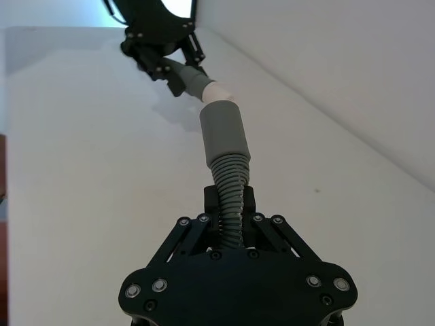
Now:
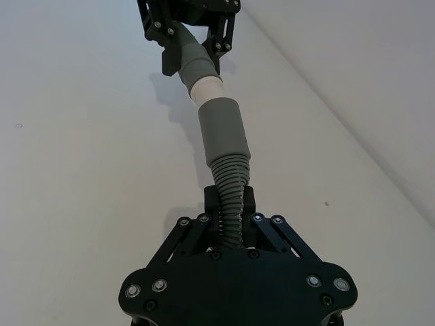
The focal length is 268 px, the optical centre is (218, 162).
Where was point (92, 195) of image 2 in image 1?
[99, 227]
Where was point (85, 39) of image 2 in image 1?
[76, 101]
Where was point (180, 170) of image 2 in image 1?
[172, 192]
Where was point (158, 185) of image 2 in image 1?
[154, 208]
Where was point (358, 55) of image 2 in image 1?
[319, 54]
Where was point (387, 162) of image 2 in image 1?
[371, 143]
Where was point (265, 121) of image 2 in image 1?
[246, 133]
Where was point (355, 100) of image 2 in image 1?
[328, 94]
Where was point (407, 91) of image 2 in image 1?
[369, 75]
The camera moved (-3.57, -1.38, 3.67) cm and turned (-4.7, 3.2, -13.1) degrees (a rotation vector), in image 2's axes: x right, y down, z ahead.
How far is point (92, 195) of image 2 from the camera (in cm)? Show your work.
In image 1: (99, 227)
Lens distortion: small
Corrected for the turn = (99, 227) rotated by (4.7, -3.2, 13.1) degrees = (73, 175)
Shift in y = 175 - 195 = -20 px
Pixels from centre = 175 - 162 = 13 px
Depth = (focal length * move down - pixels from centre * move ahead) / shift = (268 * (-1.38) - 13 * 3.67) / (-20) = (-369.84 - 47.71) / (-20) = -417.55 / (-20) = 20.9 cm
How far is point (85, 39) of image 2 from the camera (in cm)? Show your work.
In image 1: (76, 101)
Lens distortion: small
Corrected for the turn = (76, 101) rotated by (4.7, -3.2, 13.1) degrees = (73, 41)
Shift in x = 73 - 85 = -12 px
Pixels from centre = 73 - 218 = -145 px
Depth = (focal length * move right - pixels from centre * move ahead) / shift = (268 * (-3.57) - (-145) * 3.67) / (-12) = (-956.76 - (-532.15)) / (-12) = -424.61 / (-12) = 35.4 cm
